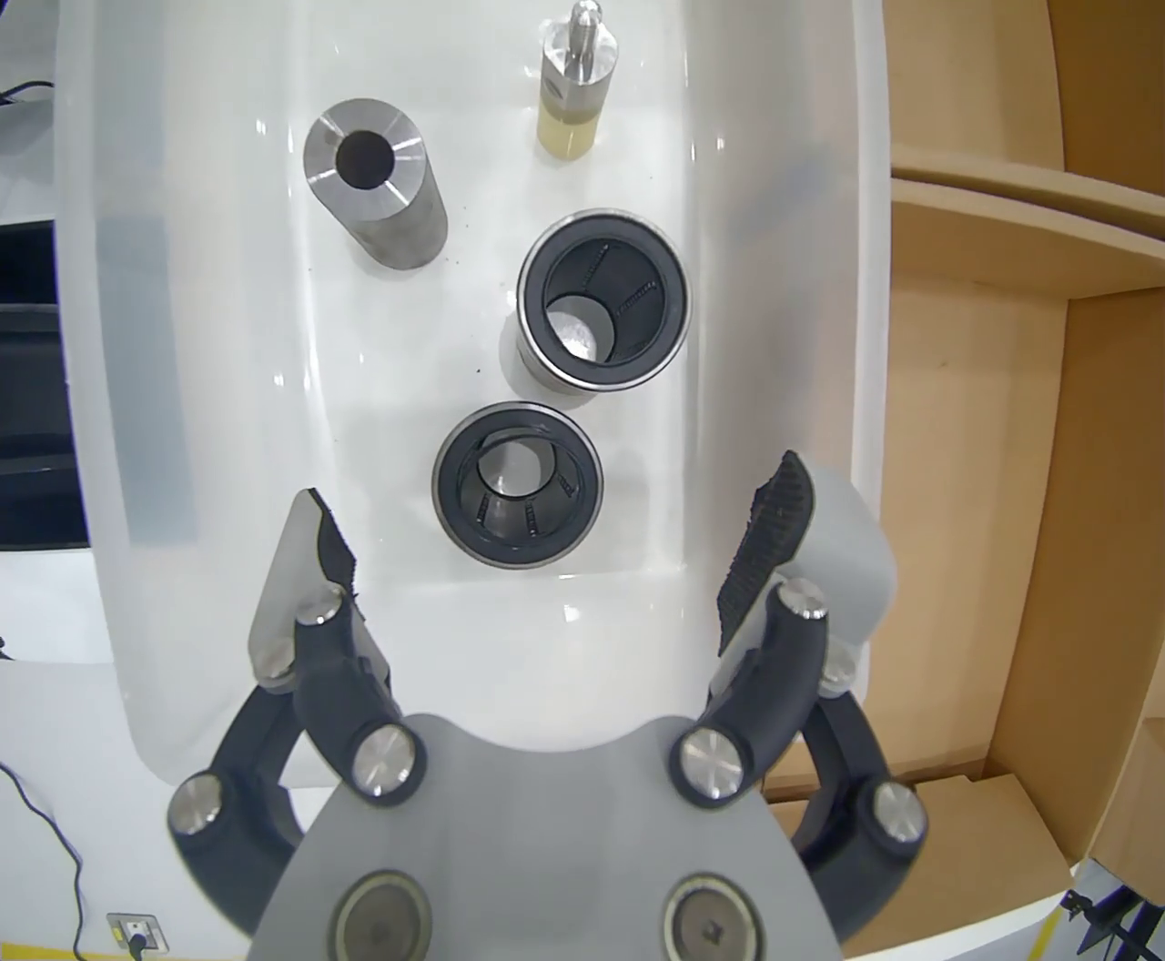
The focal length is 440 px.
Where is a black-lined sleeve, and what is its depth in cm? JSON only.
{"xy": [518, 551], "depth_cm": 13.9}
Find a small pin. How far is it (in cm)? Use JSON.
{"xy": [574, 82], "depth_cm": 14.0}
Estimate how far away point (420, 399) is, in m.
0.19
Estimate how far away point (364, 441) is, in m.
0.19
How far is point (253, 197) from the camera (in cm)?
17.1
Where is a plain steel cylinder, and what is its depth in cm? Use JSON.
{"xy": [390, 210], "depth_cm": 13.6}
